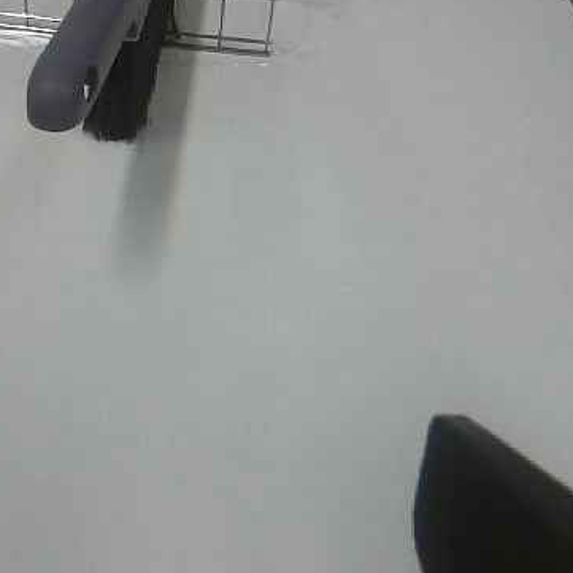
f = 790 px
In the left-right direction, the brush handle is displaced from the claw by 3.3 cm to the left.
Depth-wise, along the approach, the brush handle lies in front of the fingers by 32.5 cm.
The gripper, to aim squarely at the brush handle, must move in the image up.
